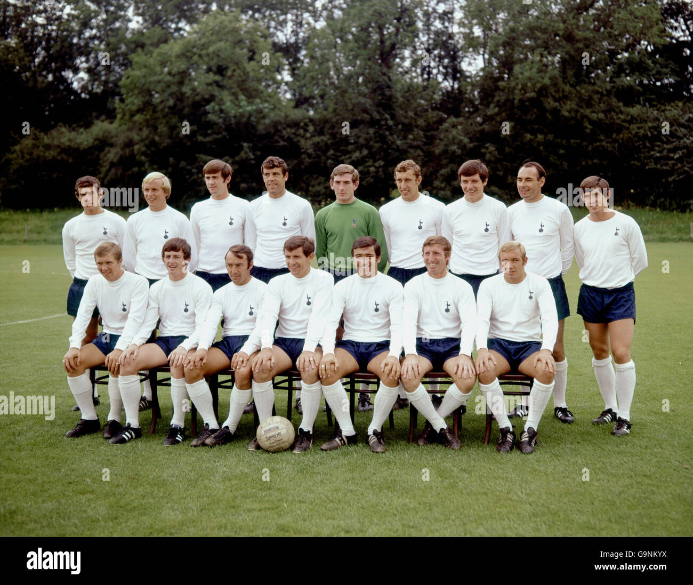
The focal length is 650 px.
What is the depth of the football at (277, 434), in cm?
482.8
